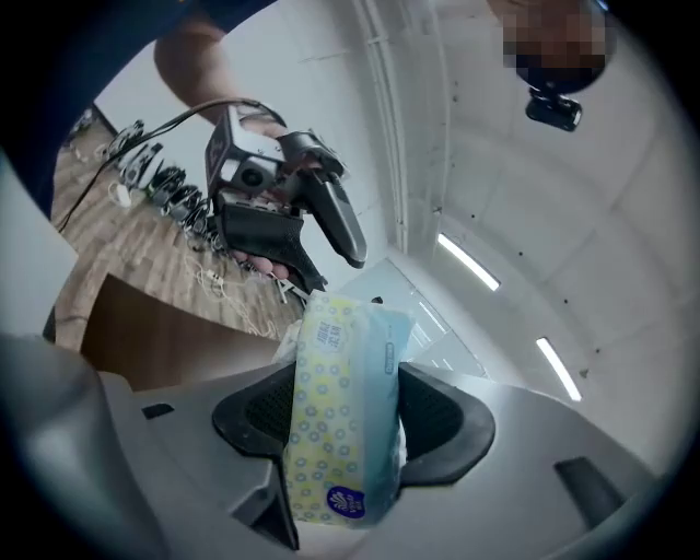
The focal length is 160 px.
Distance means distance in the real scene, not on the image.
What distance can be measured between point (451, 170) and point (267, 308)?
365.7 cm

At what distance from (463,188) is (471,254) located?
1.20 meters

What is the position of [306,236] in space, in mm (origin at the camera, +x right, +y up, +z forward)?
(-746, 770, 2686)

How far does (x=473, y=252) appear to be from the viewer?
2.64 m

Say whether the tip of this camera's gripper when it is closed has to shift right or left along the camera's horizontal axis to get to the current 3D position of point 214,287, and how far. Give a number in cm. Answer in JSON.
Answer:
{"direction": "left", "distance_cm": 135.8}

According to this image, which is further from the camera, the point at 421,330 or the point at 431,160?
the point at 421,330

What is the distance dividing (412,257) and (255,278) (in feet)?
10.59

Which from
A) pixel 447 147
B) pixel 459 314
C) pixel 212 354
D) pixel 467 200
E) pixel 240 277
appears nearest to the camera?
pixel 212 354

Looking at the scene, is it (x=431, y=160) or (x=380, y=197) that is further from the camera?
(x=380, y=197)

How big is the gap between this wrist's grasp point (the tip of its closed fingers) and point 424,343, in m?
3.21

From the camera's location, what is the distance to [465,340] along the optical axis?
2606mm

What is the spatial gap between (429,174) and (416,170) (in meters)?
0.41

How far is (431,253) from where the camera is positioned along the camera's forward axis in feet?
11.73

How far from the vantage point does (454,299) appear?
2994 millimetres

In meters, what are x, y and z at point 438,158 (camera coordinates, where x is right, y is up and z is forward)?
(1.343, 1.925, 2.030)

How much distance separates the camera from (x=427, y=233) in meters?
3.46

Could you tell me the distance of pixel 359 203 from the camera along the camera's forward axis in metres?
2.76

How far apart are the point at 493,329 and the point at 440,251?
201.9 cm

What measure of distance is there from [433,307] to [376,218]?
6.933ft

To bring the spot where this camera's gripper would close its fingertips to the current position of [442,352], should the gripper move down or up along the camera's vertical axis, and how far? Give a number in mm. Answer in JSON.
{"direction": "down", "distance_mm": 1217}

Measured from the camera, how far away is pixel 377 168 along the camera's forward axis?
244.2 centimetres

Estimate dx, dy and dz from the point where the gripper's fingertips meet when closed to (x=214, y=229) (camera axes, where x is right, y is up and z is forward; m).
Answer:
(-1.586, 0.678, 1.463)

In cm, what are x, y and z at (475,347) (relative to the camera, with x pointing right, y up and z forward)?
(226.5, -118.4, 249.7)

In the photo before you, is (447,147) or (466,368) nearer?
(447,147)

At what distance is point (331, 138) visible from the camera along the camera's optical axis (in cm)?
178.7

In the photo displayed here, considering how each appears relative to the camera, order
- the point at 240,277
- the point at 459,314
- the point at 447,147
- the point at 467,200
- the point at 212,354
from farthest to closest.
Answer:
the point at 459,314 → the point at 467,200 → the point at 240,277 → the point at 447,147 → the point at 212,354

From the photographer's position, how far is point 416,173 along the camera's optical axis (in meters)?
2.56
